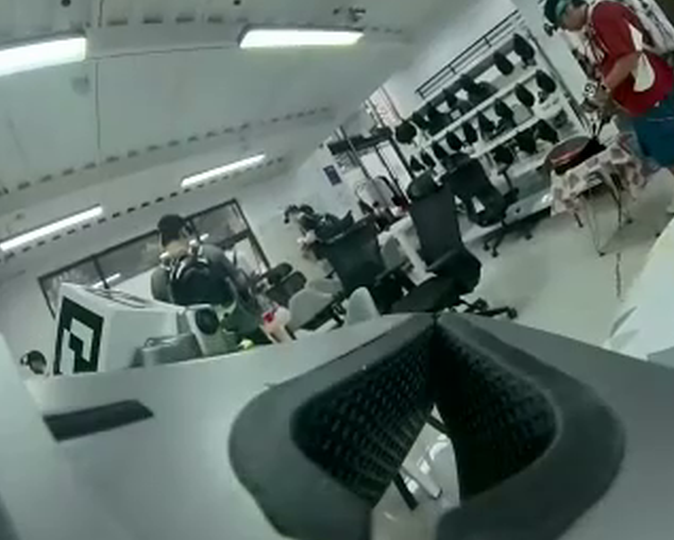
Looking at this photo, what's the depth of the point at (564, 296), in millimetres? 1700 mm
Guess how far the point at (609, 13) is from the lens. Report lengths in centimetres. 89.5 cm
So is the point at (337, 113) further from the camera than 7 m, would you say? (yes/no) no
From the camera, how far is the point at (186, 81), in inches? 103.7 in
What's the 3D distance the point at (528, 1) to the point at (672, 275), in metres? 3.540 m
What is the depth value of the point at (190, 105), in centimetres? 306.8 cm
